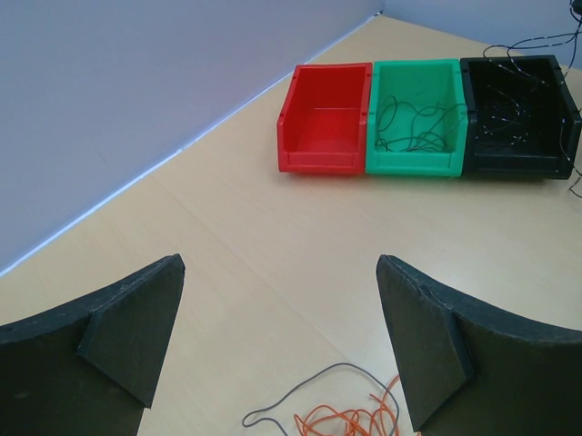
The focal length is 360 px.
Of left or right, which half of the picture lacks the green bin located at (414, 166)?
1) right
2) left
2
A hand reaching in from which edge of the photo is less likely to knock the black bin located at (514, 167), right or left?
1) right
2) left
2
